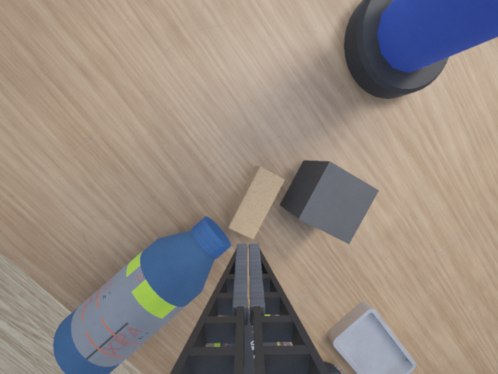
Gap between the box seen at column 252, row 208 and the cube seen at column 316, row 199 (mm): 14
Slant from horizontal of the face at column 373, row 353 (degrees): 0
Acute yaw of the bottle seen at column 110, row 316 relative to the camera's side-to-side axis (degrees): 40
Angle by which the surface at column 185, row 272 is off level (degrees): 27
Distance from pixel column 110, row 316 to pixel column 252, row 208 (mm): 116
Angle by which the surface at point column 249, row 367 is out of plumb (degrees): 0
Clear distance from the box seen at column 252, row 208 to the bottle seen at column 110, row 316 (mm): 6
